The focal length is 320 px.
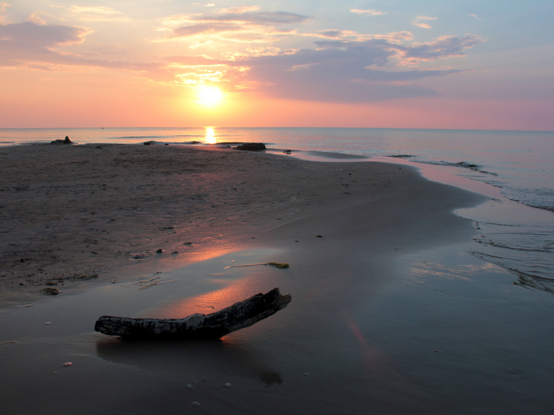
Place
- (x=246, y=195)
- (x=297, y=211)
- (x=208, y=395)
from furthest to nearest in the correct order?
(x=246, y=195)
(x=297, y=211)
(x=208, y=395)

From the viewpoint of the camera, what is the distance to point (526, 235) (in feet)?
20.3

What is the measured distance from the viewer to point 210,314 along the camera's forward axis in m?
2.49

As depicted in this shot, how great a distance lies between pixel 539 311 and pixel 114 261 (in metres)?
5.25

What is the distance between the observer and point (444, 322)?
2996mm

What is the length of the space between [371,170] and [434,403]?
14586 mm

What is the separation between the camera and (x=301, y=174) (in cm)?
1406

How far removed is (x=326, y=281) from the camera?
381 centimetres

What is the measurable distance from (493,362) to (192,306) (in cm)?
265

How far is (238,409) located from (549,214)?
9.79m

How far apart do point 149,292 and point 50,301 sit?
95 cm

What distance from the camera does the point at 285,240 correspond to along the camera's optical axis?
564 centimetres

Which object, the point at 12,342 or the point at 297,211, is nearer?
the point at 12,342

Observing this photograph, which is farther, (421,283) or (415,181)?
(415,181)

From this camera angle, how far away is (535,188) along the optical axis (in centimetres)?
1264

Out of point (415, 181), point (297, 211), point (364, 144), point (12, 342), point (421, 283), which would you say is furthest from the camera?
point (364, 144)

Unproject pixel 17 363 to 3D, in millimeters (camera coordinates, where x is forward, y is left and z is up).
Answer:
(2278, 1811, -1092)

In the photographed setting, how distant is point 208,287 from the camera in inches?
145

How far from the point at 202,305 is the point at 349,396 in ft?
5.60

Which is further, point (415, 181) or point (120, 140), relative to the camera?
point (120, 140)

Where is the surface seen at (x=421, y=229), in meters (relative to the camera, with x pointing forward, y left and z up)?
(6.55, -3.01, -0.45)

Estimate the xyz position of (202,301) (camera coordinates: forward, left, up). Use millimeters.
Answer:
(3317, 770, -972)

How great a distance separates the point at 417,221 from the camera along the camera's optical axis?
716 centimetres
